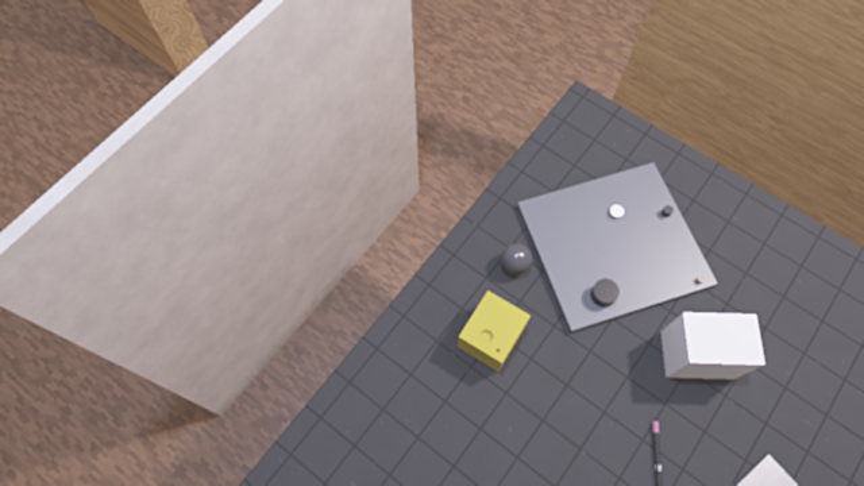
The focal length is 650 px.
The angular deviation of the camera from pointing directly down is 23 degrees.
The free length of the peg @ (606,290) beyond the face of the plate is 19 millimeters.
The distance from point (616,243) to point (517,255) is 140 millimeters.
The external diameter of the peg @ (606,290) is 32 millimeters.
